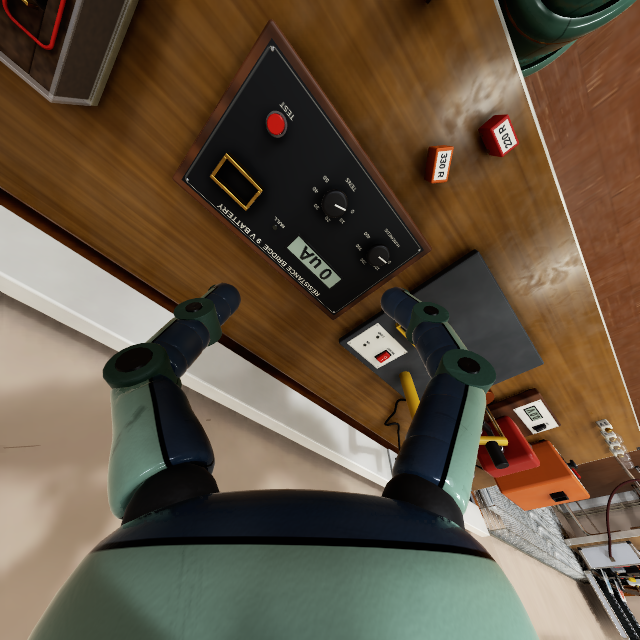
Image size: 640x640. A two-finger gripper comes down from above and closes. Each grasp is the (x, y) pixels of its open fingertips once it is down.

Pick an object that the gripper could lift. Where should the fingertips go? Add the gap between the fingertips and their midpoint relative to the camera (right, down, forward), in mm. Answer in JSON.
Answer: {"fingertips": [[274, 99], [277, 147]], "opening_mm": 41, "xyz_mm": [-47, -210, 271]}

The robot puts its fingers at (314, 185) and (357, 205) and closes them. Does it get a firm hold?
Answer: Yes

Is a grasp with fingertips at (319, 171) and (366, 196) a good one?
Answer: No

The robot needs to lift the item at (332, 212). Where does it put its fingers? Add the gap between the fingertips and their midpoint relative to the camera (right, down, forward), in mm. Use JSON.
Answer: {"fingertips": [[313, 204], [356, 196]], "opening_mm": 53, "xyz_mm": [18, -148, 314]}

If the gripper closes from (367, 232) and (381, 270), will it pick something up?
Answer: Yes

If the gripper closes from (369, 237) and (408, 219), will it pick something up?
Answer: No

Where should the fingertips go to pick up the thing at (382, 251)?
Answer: [[359, 259], [394, 242]]

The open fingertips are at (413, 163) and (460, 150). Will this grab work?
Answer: Yes

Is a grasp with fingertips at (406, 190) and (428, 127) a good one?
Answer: No

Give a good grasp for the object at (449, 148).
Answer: [[418, 164], [452, 162]]

